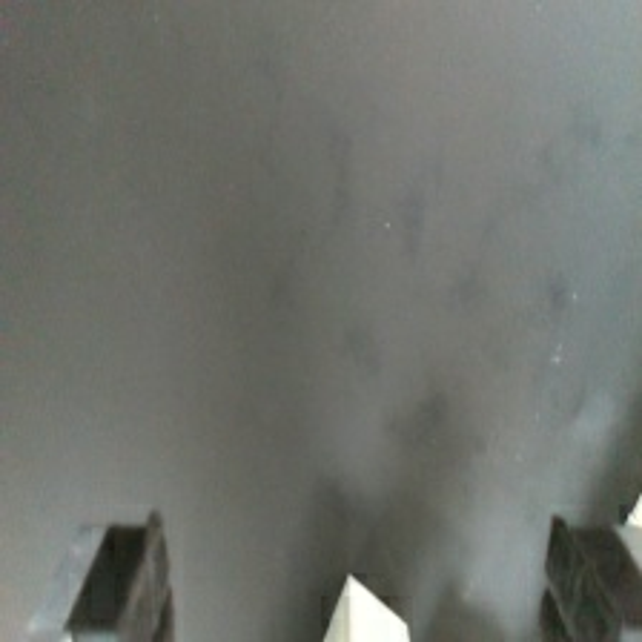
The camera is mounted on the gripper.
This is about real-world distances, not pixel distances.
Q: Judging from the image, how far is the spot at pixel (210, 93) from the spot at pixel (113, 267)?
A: 53 millimetres
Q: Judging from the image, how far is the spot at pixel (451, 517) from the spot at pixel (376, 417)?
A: 43 millimetres
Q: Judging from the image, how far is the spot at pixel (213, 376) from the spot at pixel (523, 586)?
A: 146 millimetres
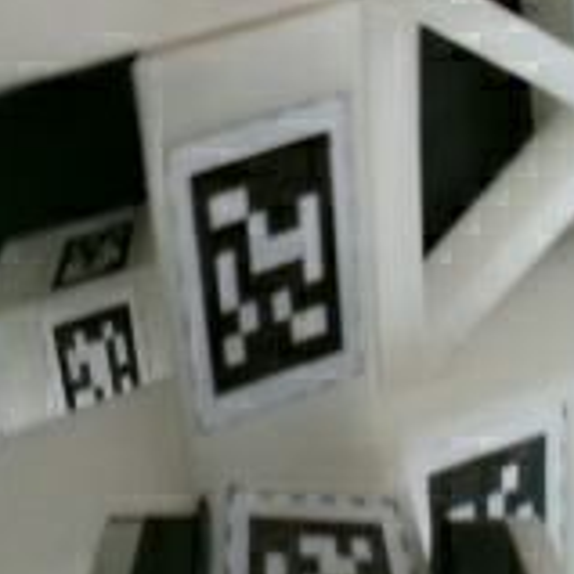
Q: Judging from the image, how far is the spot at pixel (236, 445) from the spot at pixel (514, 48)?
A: 52 millimetres
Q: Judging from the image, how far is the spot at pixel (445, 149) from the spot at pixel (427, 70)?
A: 16 millimetres
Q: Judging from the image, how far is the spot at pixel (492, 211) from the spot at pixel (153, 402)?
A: 61 millimetres
